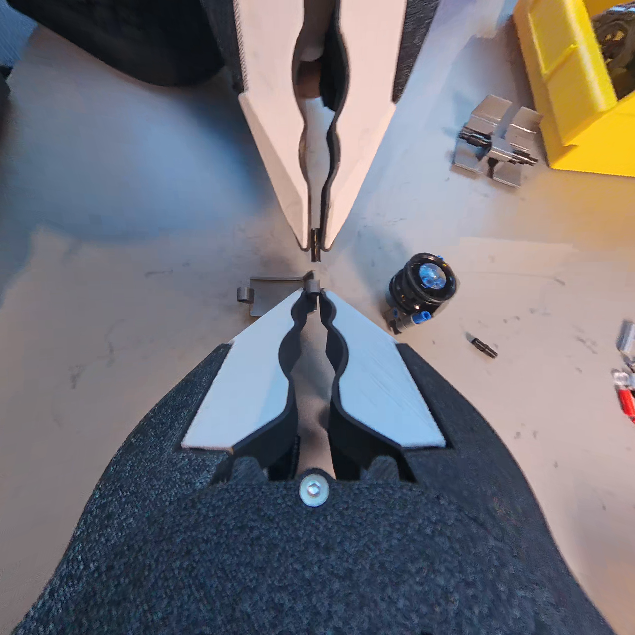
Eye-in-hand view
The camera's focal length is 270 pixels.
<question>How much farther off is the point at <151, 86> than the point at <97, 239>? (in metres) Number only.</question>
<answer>0.031</answer>
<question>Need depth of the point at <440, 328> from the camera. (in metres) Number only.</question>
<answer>0.174</answer>
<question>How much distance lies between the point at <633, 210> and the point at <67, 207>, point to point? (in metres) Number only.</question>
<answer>0.417</answer>
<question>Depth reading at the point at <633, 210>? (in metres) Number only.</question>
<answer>0.219</answer>
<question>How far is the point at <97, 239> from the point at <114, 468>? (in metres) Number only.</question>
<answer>0.159</answer>
